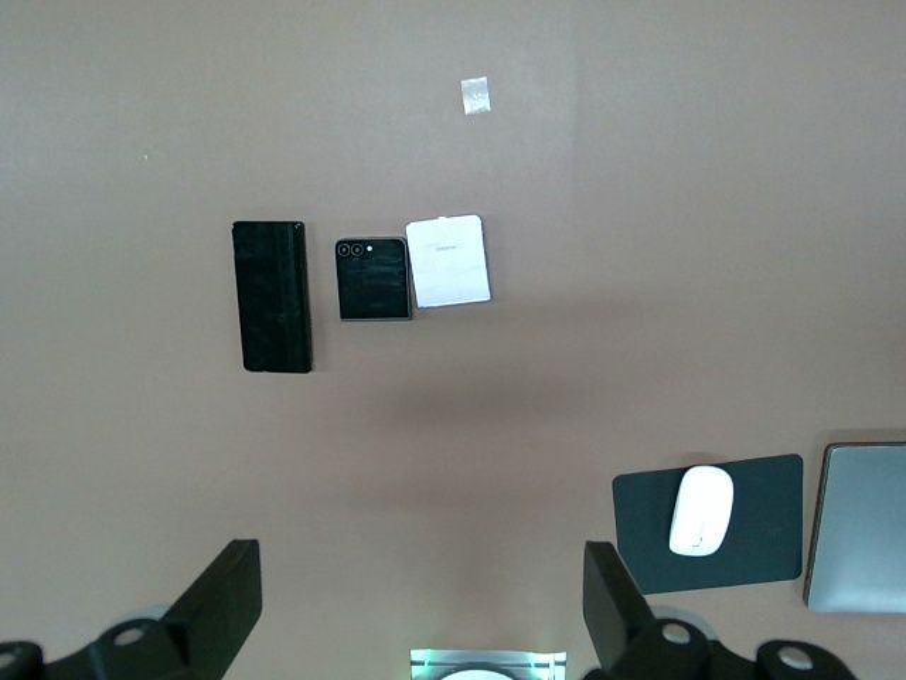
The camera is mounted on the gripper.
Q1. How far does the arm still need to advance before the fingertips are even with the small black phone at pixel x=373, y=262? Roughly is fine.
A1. The small black phone at pixel x=373, y=262: 392 mm.

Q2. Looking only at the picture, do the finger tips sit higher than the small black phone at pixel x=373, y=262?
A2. No.

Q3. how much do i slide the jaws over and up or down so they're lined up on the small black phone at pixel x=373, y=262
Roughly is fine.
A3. Shift 74 mm left and 111 mm up.

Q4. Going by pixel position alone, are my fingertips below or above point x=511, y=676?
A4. The fingertips appear above point x=511, y=676 in the photo.

